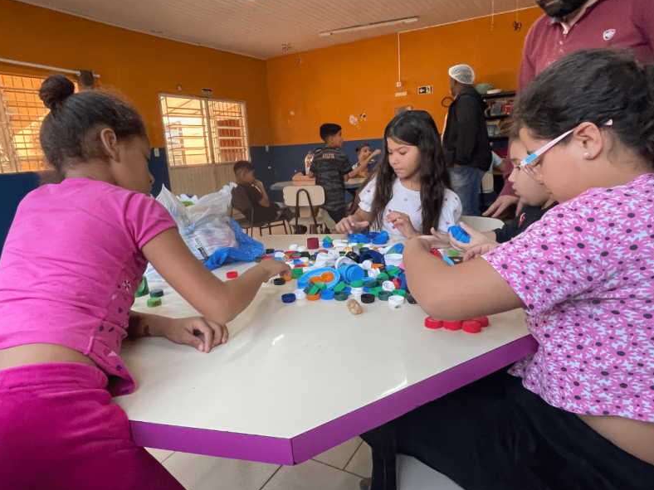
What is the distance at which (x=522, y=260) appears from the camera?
625 millimetres

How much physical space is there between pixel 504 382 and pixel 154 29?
655 cm

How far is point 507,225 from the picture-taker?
1617 mm

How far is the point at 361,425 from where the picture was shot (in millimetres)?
582

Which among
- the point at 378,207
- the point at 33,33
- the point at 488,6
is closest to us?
the point at 378,207

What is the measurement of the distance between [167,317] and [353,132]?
670 cm

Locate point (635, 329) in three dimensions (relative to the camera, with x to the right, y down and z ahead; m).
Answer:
(0.48, 0.13, 0.63)

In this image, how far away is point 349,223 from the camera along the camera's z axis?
1815mm

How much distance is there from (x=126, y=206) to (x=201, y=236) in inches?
24.5

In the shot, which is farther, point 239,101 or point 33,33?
point 239,101

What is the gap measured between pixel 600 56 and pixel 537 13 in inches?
241

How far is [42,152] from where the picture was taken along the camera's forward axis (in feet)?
3.02

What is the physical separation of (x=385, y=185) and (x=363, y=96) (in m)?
5.35

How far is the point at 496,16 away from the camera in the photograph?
5794mm

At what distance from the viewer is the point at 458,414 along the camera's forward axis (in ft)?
2.49

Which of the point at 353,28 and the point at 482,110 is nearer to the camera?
the point at 482,110

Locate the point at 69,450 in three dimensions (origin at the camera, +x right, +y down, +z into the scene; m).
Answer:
(-0.36, 0.28, 0.57)

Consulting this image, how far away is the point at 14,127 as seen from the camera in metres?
4.44

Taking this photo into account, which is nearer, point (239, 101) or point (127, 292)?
point (127, 292)

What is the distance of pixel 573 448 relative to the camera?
675mm

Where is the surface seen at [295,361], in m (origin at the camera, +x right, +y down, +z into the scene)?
(-0.05, 0.20, 0.71)

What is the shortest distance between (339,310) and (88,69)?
5.79 metres

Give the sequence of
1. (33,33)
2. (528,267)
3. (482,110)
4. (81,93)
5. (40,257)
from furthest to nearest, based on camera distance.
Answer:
(33,33)
(482,110)
(81,93)
(40,257)
(528,267)
